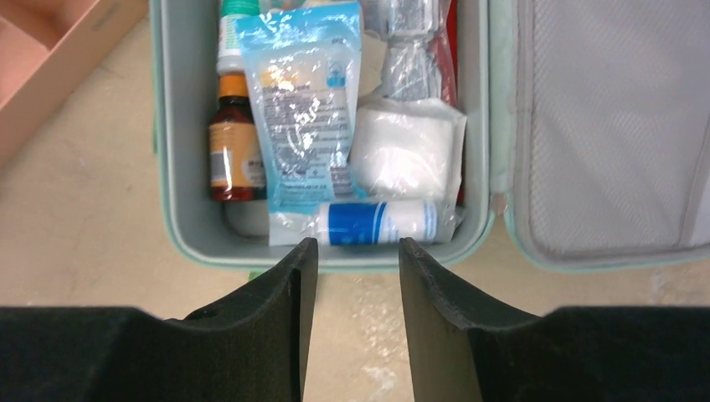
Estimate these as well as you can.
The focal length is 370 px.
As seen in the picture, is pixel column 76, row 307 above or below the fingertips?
Below.
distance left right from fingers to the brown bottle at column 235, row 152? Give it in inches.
3.7 inches to the left.
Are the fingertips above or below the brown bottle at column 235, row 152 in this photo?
Below.
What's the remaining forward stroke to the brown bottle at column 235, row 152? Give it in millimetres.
About 124 millimetres.
